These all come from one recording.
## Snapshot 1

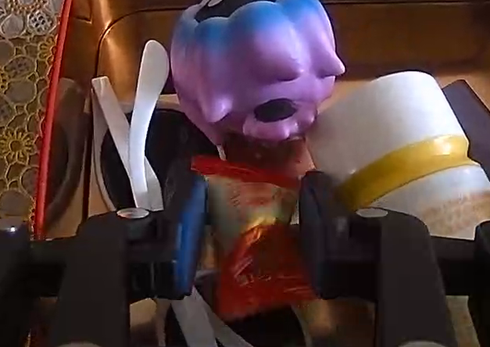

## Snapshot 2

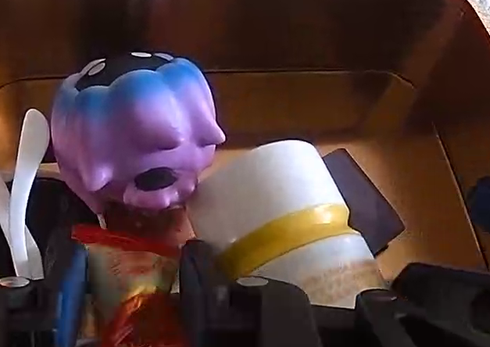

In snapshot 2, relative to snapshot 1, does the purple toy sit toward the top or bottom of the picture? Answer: Bottom.
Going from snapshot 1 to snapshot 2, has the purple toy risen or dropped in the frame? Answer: Dropped.
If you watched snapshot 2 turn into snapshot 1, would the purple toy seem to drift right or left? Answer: Right.
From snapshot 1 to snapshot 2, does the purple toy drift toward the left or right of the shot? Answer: Left.
